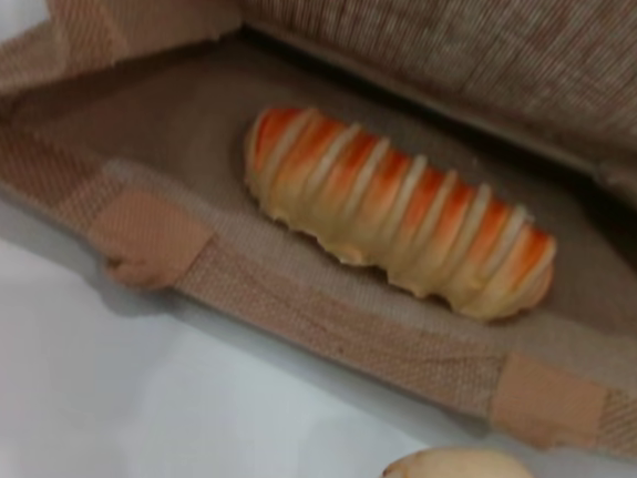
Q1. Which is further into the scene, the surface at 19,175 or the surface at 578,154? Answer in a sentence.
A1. It would be the surface at 578,154.

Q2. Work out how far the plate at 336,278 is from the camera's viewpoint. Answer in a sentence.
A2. I don't see any plate in this image.

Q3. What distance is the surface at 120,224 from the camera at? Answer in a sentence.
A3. It's roughly 24.9 centimeters from the lens.

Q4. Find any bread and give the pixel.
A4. 396,210

